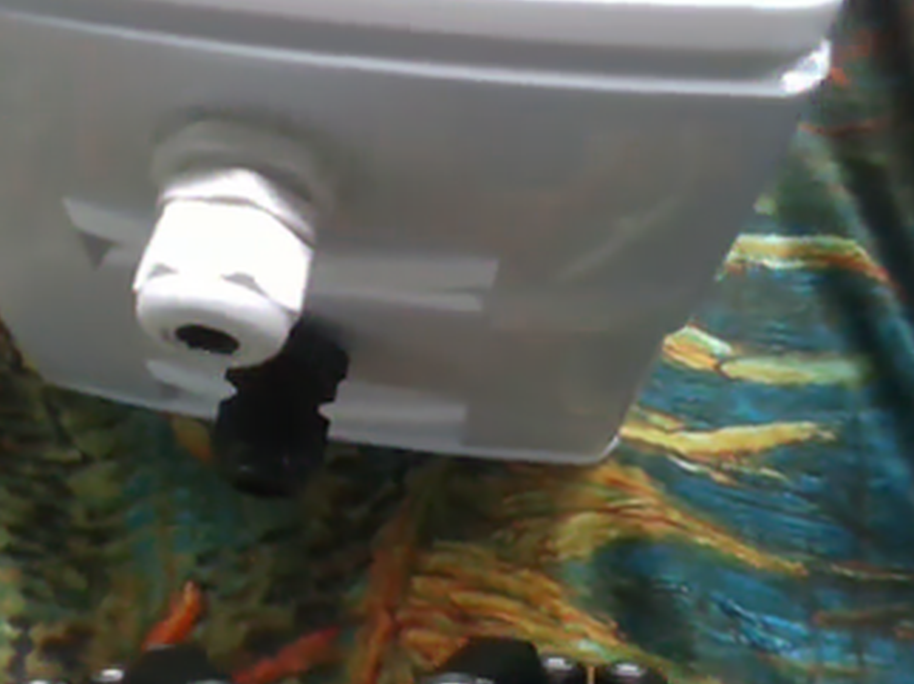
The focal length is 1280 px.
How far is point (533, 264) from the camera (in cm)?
24.0
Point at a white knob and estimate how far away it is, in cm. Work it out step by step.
Position in the image: (227, 255)
Edges: (198, 356), (255, 173)
Apparent size = √((255 - 198)² + (356 - 173)²) = 192 px
True size ≈ 3.2 cm
Depth = focal length · true size / apparent size = 1280 · 3.2 / 192 = 21.3 cm
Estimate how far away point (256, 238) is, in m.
0.200
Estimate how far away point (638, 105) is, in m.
0.192
